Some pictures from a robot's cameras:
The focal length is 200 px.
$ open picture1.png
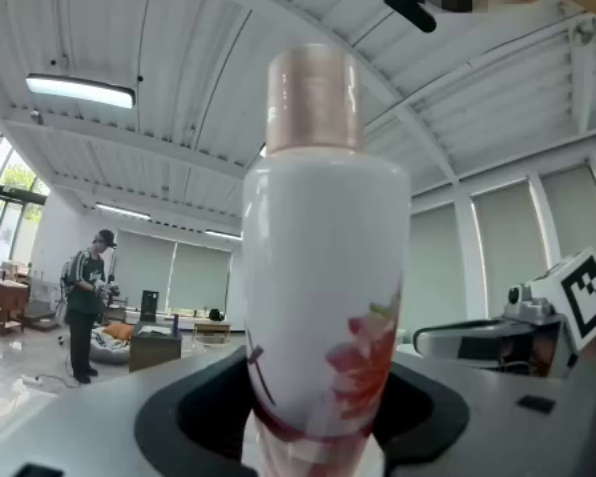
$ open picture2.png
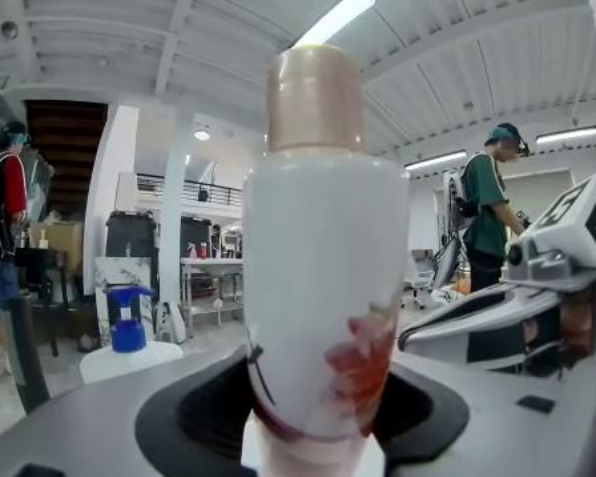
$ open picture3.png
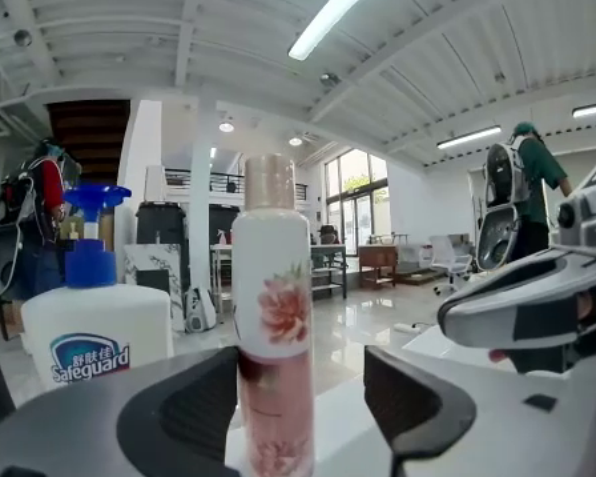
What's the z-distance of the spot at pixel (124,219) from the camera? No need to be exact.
199 cm
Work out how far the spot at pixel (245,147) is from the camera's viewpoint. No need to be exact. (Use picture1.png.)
238 cm
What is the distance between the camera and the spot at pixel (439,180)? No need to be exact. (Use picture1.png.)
241 cm
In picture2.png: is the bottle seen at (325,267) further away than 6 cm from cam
No
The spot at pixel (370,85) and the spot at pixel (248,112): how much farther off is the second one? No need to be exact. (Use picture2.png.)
82 cm
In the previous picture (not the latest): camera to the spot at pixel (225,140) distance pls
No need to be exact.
683 cm
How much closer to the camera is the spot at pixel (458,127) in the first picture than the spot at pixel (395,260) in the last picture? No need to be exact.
195 cm
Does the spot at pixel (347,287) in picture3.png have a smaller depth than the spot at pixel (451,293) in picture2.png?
No
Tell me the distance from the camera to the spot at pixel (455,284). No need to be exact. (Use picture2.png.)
248 cm
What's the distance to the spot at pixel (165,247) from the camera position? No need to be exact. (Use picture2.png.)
201 cm
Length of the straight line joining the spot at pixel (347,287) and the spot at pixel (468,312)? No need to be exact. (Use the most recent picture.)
358 cm
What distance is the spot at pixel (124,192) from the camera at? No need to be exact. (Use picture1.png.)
339 cm
